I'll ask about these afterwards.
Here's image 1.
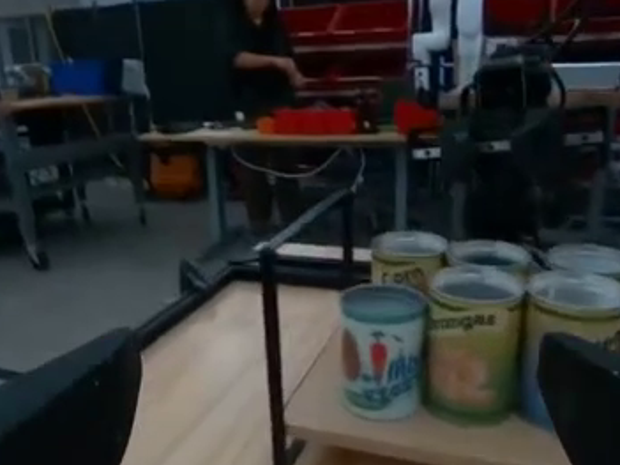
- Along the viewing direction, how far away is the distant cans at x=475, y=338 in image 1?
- ~0.39 metres.
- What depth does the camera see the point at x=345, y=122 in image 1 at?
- ~3.25 metres.
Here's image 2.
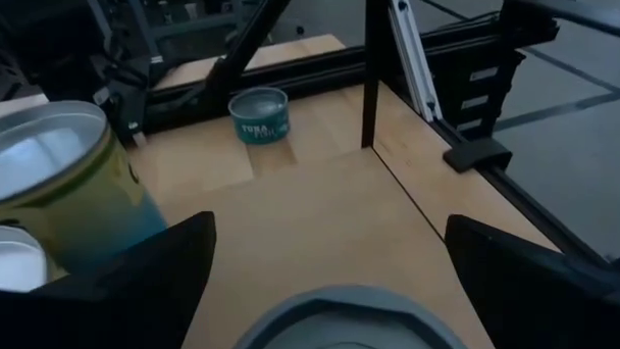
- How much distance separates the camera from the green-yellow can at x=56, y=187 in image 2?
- ~0.12 metres.
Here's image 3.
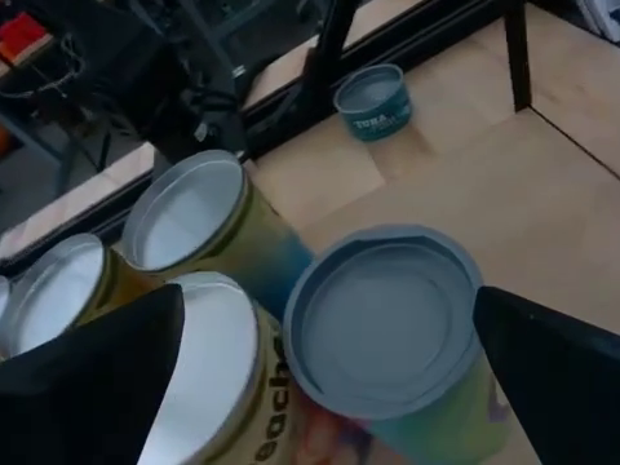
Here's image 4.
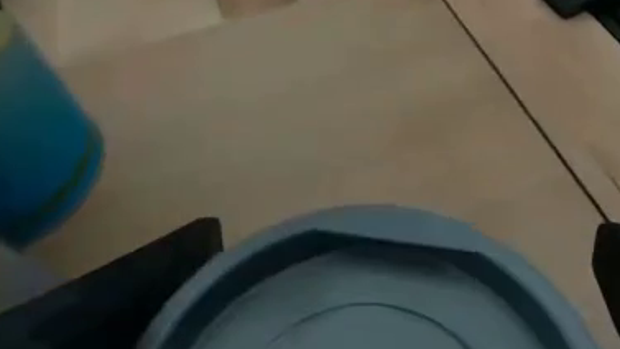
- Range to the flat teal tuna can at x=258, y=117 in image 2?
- ~0.34 metres.
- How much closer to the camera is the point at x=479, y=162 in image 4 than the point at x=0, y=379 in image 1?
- 2.07 metres.
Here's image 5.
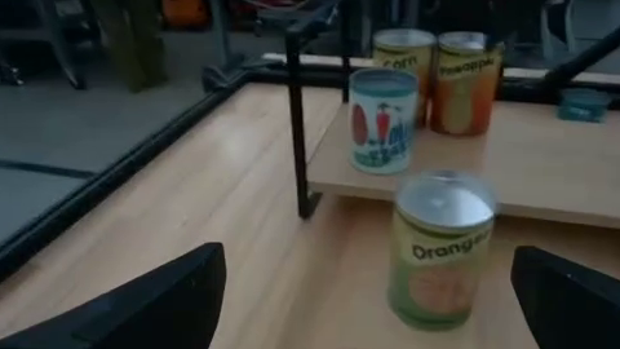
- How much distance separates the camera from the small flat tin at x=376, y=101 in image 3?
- ~0.37 metres.
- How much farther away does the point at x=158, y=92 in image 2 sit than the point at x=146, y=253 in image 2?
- ~0.35 metres.
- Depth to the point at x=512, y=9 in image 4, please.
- ~0.29 metres.
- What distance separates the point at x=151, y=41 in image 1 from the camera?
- ~4.42 metres.
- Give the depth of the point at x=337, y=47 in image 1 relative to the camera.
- ~4.21 metres.
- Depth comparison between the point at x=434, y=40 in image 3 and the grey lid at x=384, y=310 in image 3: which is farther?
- The point at x=434, y=40 in image 3.
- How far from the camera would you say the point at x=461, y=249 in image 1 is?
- ~0.49 metres.
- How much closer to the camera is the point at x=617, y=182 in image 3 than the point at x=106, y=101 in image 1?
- 3.74 metres.
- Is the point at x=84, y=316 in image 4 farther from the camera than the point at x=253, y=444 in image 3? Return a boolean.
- False
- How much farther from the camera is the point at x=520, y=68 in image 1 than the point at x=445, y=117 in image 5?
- 0.09 metres.
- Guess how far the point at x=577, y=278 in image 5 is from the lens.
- ~0.08 metres.
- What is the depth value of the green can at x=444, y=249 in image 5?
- ~0.26 metres.
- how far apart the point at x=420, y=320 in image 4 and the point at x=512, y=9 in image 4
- ~0.26 metres.
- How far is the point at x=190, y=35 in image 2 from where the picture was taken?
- ~2.60 metres.
